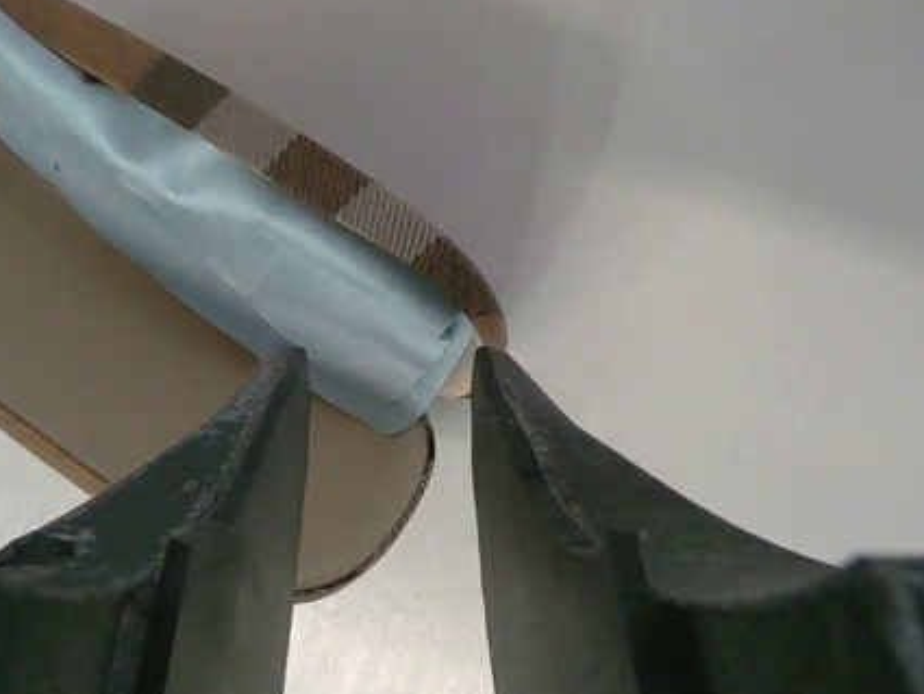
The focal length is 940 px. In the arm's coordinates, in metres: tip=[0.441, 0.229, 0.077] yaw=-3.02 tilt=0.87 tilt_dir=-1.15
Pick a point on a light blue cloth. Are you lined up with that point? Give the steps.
Light blue cloth: pixel (279, 277)
Going straight down, the gripper lands at: (436, 339)
Gap right in the picture ≈ -0.040 m
Gap up in the picture ≈ 0.009 m
Picture right, in the arm's axes = (cos(yaw), sin(yaw)) = (cos(-3.02), sin(-3.02)) = (-0.993, -0.121)
Picture up, in the arm's axes = (-sin(yaw), cos(yaw)) = (0.121, -0.993)
Move = gap right * picture right + gap up * picture up = -0.040 * (-0.993, -0.121) + 0.009 * (0.121, -0.993) = (0.041, -0.004) m
New position = tip + move = (0.441, 0.229) + (0.041, -0.004) = (0.482, 0.225) m
Distance to move = sqrt(0.041^2 + (-0.004)^2) = 0.041 m
Lined up (within 0.02 m)? 0.041 >= 0.02, so no
